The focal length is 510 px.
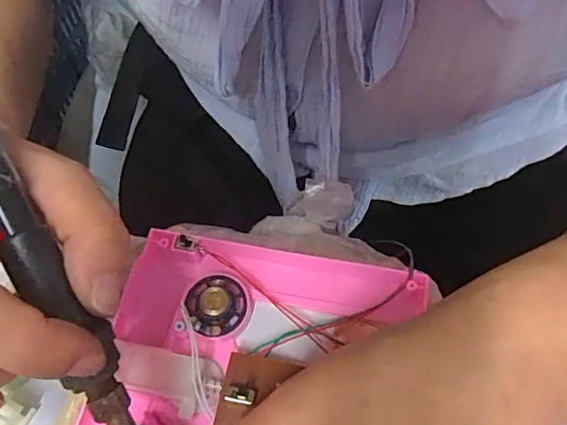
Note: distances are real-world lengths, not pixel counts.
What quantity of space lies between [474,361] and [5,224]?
15.0cm

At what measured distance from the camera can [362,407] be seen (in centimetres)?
14.2

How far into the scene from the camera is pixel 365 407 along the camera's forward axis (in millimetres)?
142

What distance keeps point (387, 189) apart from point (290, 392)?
232mm

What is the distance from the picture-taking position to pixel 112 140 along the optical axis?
427mm

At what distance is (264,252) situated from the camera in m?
0.243

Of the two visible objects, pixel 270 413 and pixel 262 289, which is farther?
pixel 262 289

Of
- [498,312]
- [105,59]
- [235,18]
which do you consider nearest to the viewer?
[498,312]

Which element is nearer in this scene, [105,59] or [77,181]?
[77,181]

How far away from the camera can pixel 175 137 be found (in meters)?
0.429

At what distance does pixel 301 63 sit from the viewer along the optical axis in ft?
0.825

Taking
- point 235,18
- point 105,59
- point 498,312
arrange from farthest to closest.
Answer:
point 105,59 → point 235,18 → point 498,312

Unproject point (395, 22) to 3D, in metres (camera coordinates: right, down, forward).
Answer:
(0.049, -0.083, 0.222)

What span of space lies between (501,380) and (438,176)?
238 mm

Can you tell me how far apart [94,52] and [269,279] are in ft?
1.681

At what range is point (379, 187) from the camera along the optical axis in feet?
1.196

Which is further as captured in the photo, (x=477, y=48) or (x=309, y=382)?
(x=477, y=48)

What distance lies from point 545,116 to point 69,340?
348mm

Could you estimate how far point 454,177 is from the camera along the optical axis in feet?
1.216

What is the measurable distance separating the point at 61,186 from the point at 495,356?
14.9 centimetres

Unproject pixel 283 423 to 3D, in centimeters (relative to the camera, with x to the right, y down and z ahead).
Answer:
(0.0, 6.4, 15.4)

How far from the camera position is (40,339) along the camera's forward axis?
0.141 meters

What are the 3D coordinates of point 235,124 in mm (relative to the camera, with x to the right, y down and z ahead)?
(-34, -62, 358)
